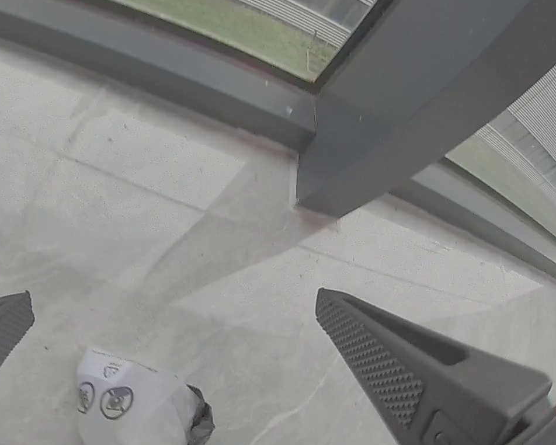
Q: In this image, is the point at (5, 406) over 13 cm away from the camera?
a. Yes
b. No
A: a
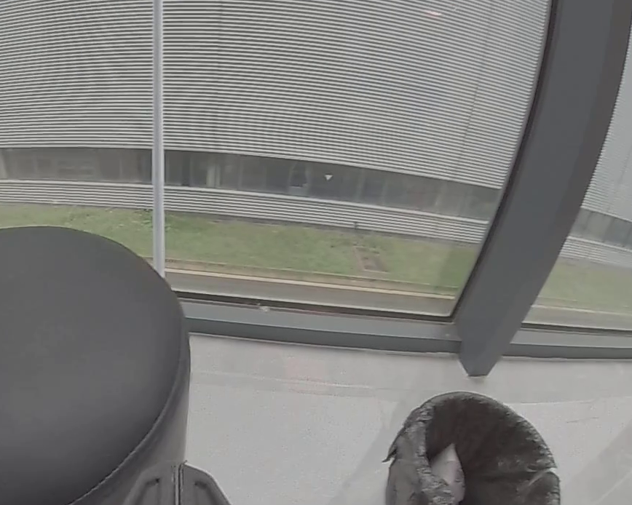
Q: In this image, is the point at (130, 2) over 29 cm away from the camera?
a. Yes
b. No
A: a
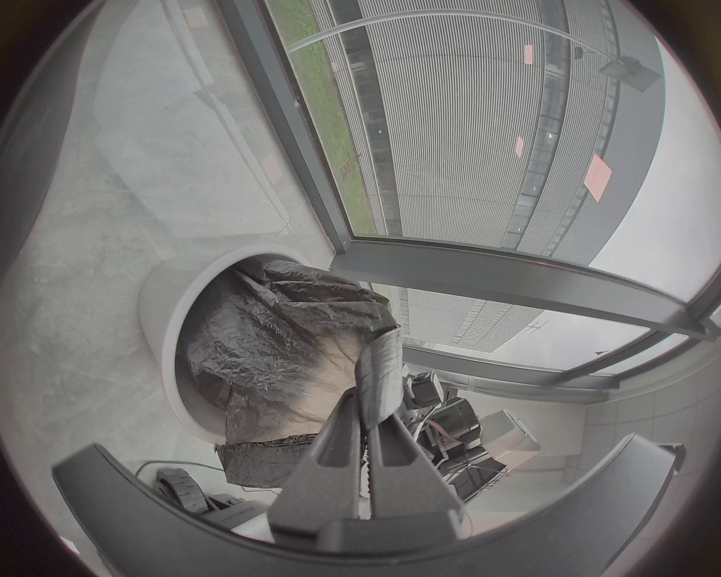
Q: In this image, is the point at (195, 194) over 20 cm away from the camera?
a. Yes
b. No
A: a
